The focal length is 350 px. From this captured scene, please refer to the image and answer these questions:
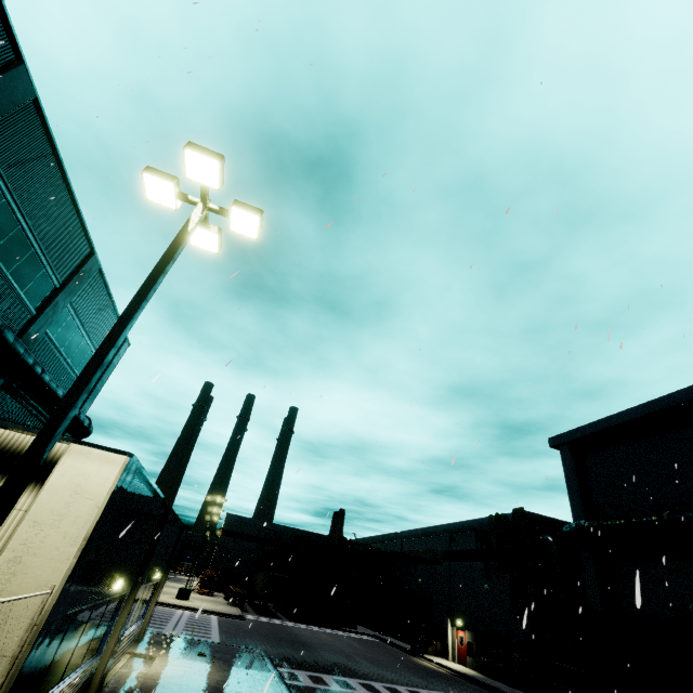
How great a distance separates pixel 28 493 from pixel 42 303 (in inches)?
505

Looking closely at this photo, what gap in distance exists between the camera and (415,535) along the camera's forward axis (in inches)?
1641

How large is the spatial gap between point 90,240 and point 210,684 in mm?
19014

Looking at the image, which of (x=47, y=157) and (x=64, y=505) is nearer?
(x=64, y=505)

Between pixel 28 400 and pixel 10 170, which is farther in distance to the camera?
pixel 28 400

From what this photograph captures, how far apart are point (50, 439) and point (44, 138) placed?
1357 cm

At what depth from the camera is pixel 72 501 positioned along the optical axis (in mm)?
5617

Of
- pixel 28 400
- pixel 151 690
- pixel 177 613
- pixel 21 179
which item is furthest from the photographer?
pixel 177 613

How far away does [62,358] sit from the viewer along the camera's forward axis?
1745 cm

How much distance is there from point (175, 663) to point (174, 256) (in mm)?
17182

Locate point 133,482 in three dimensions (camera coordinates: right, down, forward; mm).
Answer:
(-4757, 3038, 7746)

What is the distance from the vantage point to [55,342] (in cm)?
1653

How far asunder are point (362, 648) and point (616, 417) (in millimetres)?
27837

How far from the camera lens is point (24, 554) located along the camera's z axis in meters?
5.14

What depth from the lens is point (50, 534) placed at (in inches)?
210

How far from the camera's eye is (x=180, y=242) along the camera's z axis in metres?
6.63

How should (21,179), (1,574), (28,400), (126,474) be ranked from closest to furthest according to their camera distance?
(1,574), (126,474), (21,179), (28,400)

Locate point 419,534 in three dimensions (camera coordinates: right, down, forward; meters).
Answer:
(8.62, 22.14, 40.84)

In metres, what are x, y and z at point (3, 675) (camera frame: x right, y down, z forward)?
(-4.43, 4.25, 4.48)

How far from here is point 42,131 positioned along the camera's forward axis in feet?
39.8

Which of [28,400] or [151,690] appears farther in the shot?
[28,400]

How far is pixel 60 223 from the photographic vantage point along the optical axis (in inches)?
565

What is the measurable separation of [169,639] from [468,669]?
2360cm
